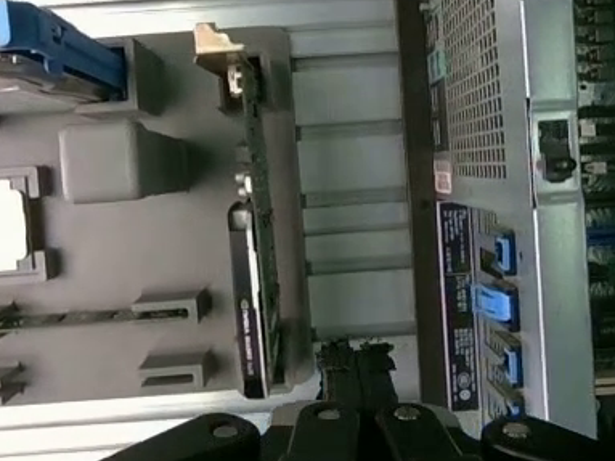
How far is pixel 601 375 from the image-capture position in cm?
35.5

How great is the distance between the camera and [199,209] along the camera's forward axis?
365mm

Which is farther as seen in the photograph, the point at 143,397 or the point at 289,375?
the point at 143,397

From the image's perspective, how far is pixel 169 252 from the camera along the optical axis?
14.48 inches

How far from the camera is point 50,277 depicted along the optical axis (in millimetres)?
361

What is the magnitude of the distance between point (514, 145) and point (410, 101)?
14.1 cm

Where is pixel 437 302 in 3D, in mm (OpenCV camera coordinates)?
(73, 40, 358)

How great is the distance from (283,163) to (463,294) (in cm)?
12.6

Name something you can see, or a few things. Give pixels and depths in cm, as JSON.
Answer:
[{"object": "holder", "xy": [97, 256], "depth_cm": 36.8}, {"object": "gpu", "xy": [259, 272], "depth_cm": 29.1}]

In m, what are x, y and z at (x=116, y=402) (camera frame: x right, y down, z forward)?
(-0.113, 0.101, 0.383)

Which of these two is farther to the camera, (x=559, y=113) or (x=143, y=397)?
(x=143, y=397)

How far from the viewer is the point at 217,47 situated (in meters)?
0.238

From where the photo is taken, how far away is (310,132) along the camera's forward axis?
14.36 inches

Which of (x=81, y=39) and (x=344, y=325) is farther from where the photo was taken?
(x=344, y=325)

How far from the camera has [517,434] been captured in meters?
0.106

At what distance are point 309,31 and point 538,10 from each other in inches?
7.29

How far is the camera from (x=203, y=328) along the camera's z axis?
37.1 centimetres

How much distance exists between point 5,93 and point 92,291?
0.139 metres
